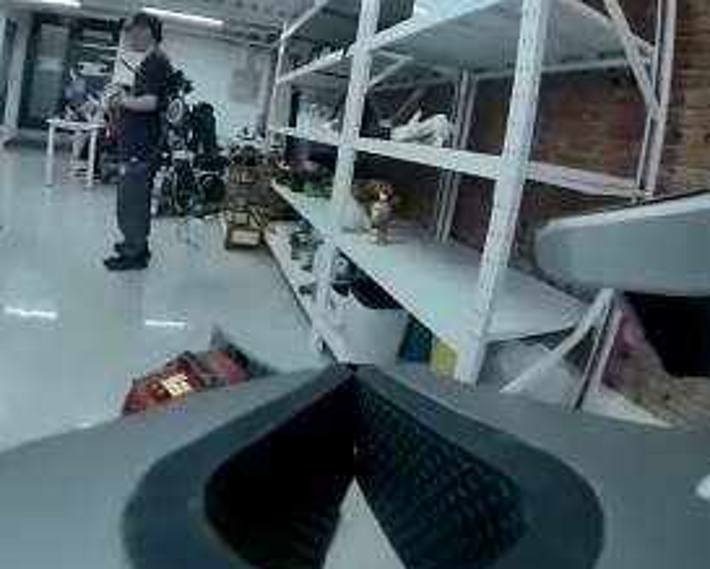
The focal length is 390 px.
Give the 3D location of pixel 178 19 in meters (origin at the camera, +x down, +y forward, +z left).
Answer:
(-3.719, 4.514, 2.635)

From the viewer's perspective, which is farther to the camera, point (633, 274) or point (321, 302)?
point (321, 302)

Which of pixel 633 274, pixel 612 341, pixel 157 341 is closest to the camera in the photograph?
pixel 633 274

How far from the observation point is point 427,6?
107.3cm

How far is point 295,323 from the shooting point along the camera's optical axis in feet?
7.137

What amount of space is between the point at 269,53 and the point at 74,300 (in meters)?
4.752

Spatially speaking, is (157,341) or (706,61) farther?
(157,341)

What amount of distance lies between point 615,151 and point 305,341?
1588 millimetres

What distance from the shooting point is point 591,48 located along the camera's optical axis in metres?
0.968

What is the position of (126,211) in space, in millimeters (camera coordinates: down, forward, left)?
(-402, 2247, 1445)

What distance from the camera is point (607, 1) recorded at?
70.6 centimetres

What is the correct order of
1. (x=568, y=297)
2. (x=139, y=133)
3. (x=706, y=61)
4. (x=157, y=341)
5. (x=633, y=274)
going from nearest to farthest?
1. (x=633, y=274)
2. (x=706, y=61)
3. (x=568, y=297)
4. (x=157, y=341)
5. (x=139, y=133)

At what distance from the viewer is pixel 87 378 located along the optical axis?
54.25 inches

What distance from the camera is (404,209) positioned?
232.0 cm

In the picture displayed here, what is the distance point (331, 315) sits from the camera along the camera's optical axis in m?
1.705

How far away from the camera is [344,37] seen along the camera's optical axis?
275.0 centimetres

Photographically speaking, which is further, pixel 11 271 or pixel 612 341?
pixel 11 271

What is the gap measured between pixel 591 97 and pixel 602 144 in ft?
0.601

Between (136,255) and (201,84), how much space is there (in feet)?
12.550

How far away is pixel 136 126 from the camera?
2076mm

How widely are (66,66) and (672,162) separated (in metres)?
6.974

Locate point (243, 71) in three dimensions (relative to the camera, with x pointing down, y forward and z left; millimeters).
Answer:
(-3099, 5090, 1696)

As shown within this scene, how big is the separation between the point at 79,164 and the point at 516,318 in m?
5.541
